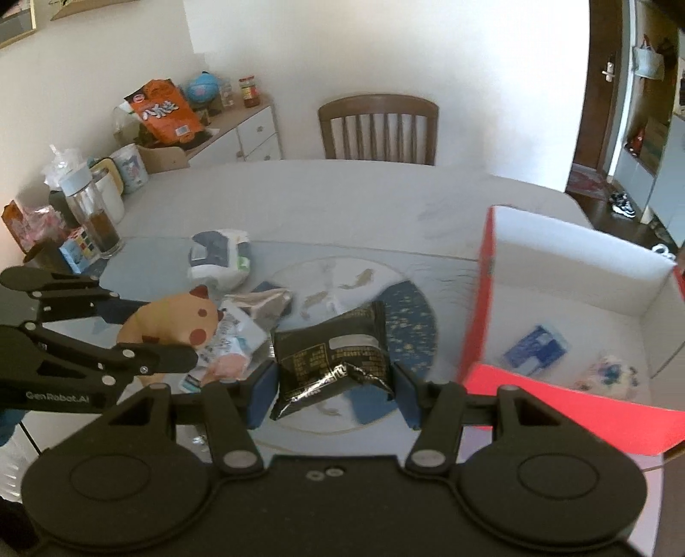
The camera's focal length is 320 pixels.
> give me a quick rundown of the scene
A gripper is holding a shiny dark packet over a pale table, with a second gripper on the left holding a tan item with a pig-like face. An open red and white box with a couple of small items inside sits on the right. Behind the table are a chair, a small cabinet with snacks on it, and a doorway.
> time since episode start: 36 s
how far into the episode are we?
We're 36 s into the episode.
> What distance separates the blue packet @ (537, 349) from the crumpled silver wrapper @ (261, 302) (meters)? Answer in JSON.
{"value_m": 0.305}
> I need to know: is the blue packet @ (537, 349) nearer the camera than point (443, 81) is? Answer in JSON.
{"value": true}
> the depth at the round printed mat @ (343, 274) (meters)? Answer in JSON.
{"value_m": 0.416}
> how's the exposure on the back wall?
Bright, close to washed out in places
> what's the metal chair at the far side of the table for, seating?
It looks like a seat, but it's a brown wooden chair, not metal.
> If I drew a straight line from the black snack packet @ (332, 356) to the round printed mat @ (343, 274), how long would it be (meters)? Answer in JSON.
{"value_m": 0.285}
